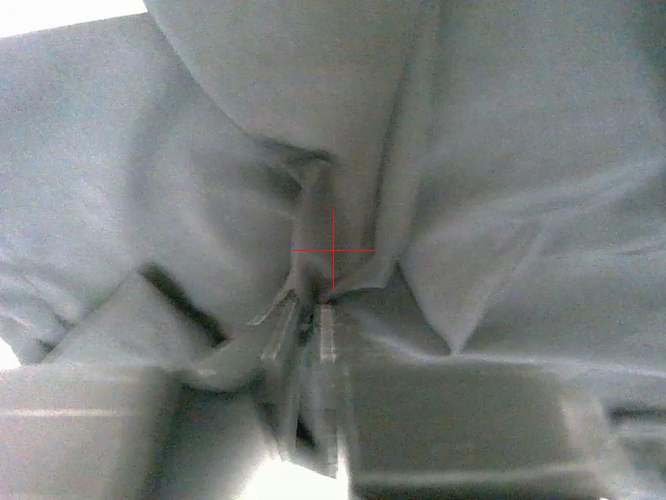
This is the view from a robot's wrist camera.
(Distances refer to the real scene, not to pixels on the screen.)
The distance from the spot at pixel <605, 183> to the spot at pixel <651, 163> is 1.3 cm.
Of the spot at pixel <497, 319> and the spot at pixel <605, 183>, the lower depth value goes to the spot at pixel <605, 183>.
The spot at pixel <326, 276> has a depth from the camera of 15.4 cm.
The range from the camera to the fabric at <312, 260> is 15.0 cm.
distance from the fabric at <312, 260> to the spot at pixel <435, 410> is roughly 10.6 cm
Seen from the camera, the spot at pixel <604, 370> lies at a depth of 16.5 cm.
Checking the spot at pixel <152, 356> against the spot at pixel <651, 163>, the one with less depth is the spot at pixel <651, 163>.
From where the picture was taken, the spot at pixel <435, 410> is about 4.7 cm away.
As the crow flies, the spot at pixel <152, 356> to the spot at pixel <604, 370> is 20.1 cm.
